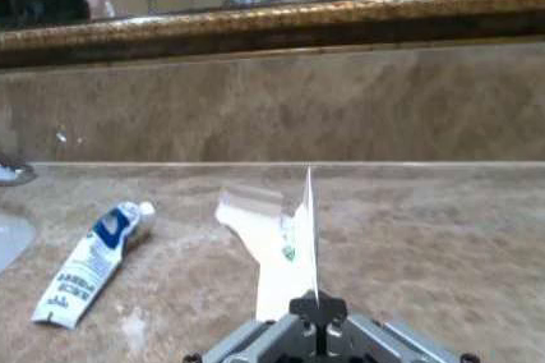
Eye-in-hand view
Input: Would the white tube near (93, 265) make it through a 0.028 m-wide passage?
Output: No.
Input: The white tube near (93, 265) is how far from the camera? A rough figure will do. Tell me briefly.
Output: In this image, the depth of the white tube near (93, 265) is roughly 16 in.
